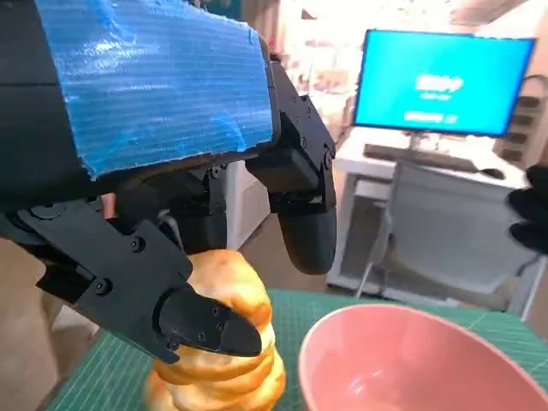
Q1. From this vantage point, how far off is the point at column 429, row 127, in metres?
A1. 1.269 m

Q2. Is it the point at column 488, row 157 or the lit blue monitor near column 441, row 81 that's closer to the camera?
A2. The lit blue monitor near column 441, row 81

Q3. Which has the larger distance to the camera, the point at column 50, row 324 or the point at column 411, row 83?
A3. The point at column 411, row 83

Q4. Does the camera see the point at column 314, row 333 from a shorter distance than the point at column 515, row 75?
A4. Yep

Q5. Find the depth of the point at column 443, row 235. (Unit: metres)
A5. 1.083 m

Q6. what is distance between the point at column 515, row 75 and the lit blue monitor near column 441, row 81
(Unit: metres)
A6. 0.247 m

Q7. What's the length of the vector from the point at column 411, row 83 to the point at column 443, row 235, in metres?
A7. 0.562 m

